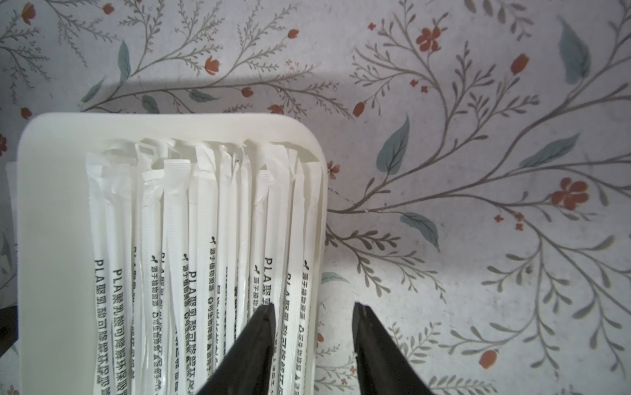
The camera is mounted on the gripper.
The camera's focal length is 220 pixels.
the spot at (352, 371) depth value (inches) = 5.5
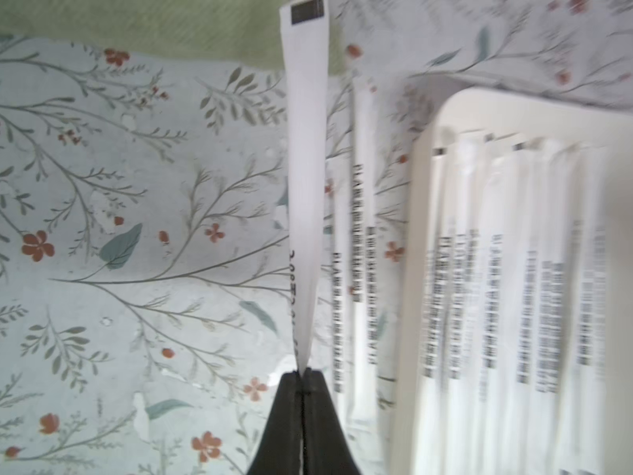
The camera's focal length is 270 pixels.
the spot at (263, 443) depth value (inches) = 2.4
